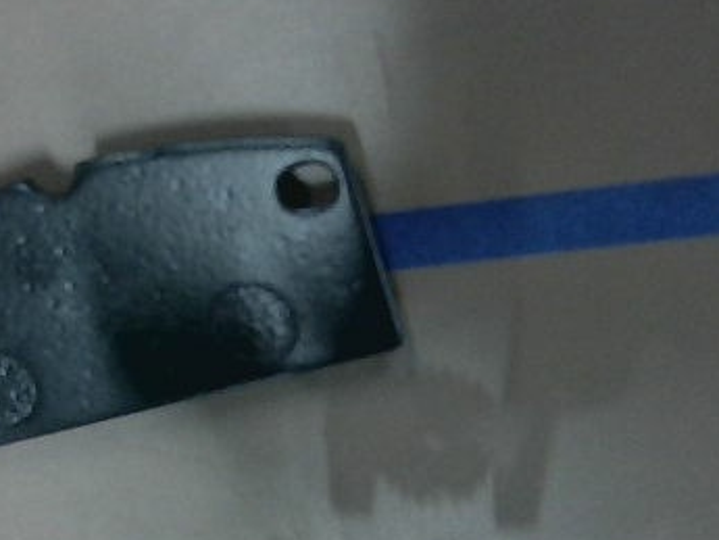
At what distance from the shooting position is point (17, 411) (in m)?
0.157

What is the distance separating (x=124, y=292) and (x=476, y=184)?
0.057 metres

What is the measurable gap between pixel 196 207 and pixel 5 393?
0.152 ft

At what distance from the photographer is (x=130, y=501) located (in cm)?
17.5

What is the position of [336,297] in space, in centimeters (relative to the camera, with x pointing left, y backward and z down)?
(0.3, -14.7, 0.4)

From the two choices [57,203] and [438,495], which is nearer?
[57,203]

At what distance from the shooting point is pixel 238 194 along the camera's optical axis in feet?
0.471

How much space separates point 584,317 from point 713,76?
42 mm

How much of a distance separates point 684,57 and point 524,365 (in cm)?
5.4

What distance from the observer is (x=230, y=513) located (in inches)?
6.87

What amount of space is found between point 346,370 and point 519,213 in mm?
39

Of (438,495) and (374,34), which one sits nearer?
(374,34)

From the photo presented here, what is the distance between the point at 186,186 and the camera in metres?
0.143

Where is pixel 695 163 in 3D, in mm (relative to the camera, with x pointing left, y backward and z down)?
(-51, -148, -16)

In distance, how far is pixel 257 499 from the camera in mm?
173

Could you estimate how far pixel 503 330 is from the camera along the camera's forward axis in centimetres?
15.9

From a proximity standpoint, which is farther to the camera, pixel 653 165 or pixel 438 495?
pixel 438 495

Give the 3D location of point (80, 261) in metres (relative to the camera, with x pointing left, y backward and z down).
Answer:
(0.043, -0.148, -0.001)

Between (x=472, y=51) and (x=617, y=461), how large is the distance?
0.074m

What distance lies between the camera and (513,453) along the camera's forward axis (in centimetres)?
16.7

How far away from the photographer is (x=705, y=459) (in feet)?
0.540
